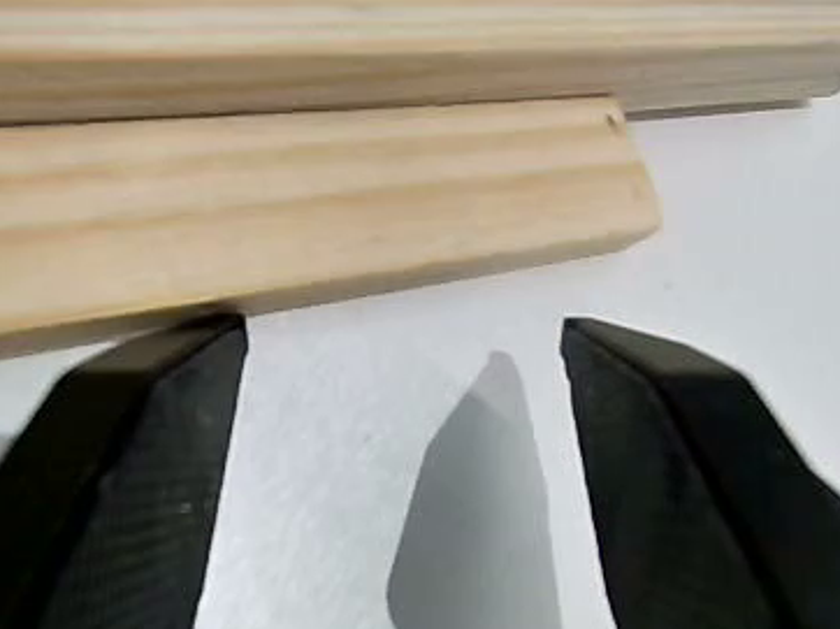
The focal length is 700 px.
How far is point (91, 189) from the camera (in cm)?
9.4
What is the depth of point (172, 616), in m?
0.074
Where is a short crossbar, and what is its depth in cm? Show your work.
Pixel: (175, 219)
Edges: (127, 123), (162, 320)
Apparent span = √((162 - 127)² + (320 - 123)²) = 200 px
Physical span ≈ 2.9 cm
Depth = focal length × physical span / apparent span = 700 × 2.9 / 200 = 10.2 cm
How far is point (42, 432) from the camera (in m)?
0.065
